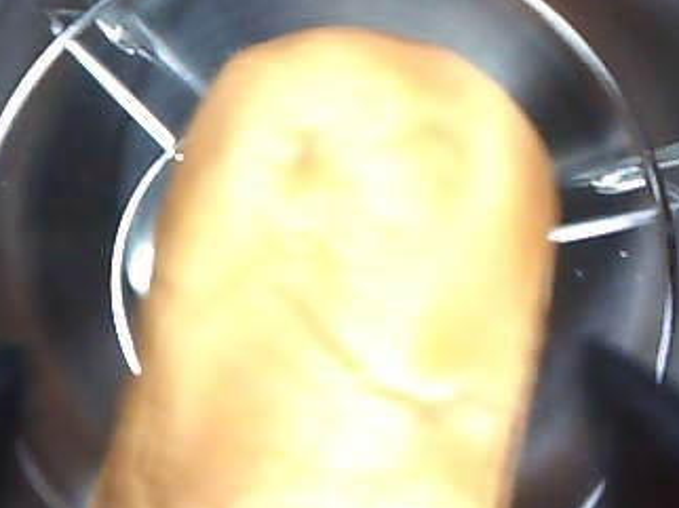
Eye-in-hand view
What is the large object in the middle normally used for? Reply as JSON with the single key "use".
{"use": "eating, usually after cooking"}
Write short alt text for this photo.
Blurry close-up of a brightly lit potato
Estimate the distance between the fingertips and the orange-brown oblong potato near column 338, row 361. (in cm)
2.2
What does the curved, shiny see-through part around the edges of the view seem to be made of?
Clear plastic or glass
